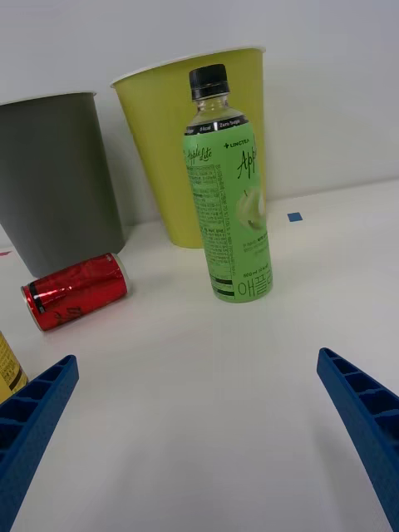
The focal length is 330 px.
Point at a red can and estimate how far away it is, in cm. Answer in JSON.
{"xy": [76, 292], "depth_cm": 34.3}
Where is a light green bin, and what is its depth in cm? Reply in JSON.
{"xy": [158, 125], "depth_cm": 38.7}
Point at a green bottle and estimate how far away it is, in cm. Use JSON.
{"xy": [229, 204], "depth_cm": 27.6}
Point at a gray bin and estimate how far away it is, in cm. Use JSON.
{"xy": [57, 179], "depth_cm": 41.6}
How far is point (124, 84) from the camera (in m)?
0.380
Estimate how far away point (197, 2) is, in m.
0.466
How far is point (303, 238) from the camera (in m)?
0.427
